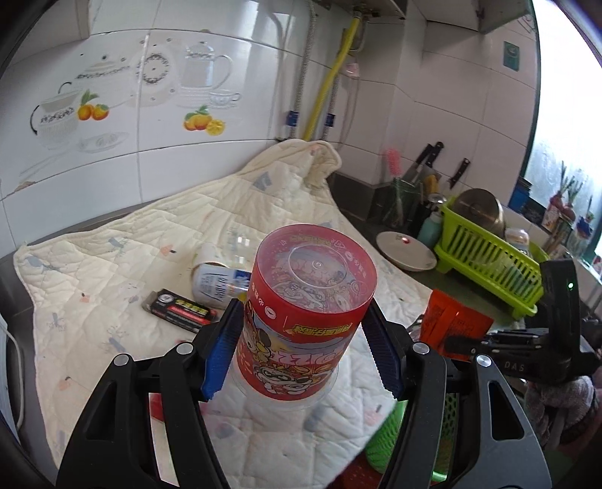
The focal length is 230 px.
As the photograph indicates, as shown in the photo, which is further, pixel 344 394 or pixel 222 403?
pixel 344 394

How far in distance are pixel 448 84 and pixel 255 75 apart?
0.72 meters

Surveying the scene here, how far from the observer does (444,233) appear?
0.55m

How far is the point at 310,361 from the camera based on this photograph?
10.4 centimetres

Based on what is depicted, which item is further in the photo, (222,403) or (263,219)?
(263,219)

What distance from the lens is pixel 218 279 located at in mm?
327

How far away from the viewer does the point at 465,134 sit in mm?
634

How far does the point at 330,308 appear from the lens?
3.43 inches

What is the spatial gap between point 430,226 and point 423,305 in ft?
1.03

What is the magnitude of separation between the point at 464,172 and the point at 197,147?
2.851 feet

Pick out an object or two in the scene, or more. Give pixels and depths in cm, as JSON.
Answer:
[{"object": "red cup", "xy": [307, 318], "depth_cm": 8.7}, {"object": "quilt", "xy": [113, 286], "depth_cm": 32.2}]

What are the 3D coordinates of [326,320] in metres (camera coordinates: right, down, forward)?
(0.009, 0.030, 0.087)

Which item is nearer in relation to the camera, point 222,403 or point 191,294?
point 222,403

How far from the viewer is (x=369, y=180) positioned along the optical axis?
75.1cm

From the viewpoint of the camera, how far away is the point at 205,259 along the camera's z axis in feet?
1.18

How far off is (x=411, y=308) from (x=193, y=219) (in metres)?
0.49

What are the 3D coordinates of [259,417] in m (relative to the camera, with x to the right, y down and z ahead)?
(-0.054, 0.212, 0.221)

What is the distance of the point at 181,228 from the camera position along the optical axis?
0.44 meters
